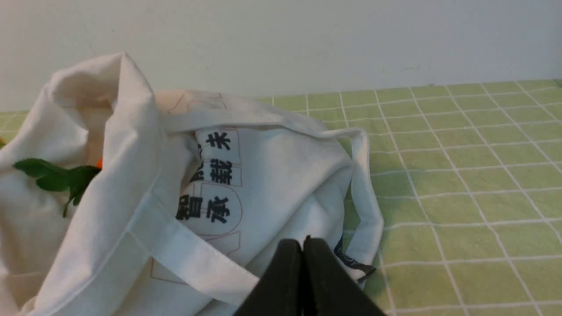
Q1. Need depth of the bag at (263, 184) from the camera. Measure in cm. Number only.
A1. 33.2

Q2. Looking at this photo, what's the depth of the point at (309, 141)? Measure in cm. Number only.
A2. 37.7

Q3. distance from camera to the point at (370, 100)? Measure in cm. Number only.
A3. 56.4

